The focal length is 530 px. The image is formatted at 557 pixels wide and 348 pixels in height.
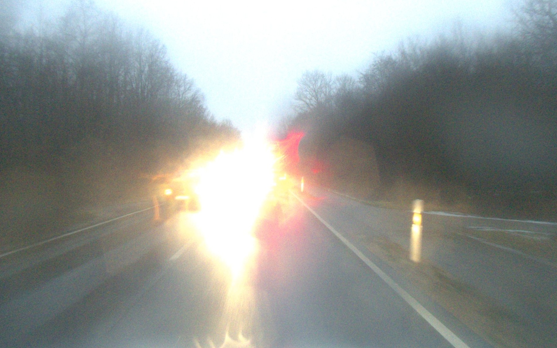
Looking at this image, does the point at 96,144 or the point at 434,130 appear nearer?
the point at 434,130

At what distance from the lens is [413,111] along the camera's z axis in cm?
3621

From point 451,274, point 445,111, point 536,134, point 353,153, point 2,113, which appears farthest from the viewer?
point 353,153

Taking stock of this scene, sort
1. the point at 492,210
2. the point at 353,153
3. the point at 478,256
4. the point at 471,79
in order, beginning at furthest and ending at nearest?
the point at 353,153 → the point at 471,79 → the point at 492,210 → the point at 478,256

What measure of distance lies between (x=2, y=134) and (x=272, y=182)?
37.6ft

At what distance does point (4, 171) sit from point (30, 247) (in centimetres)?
1406

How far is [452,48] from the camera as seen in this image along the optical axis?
2696 cm

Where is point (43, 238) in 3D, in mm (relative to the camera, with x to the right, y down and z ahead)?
(-5719, 1484, 12889)

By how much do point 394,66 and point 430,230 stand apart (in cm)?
2297

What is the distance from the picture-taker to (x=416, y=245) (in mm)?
9452

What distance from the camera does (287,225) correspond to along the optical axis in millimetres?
24270

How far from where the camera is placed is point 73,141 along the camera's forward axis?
31.9m

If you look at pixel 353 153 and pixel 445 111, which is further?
pixel 353 153

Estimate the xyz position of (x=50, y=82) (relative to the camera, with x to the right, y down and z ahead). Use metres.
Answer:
(-15.73, -6.00, 36.56)

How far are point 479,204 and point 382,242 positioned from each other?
14.0m

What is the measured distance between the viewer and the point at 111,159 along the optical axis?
3474 cm

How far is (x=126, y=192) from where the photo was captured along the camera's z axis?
129ft

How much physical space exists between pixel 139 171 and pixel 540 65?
96.4 feet

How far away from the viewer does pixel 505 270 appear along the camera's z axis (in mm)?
9076

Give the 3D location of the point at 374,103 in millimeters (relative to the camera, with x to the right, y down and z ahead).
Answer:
(7198, -5050, 39712)

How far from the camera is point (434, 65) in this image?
86.2 ft

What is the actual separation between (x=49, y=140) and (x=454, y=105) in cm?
2516

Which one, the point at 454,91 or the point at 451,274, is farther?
the point at 454,91
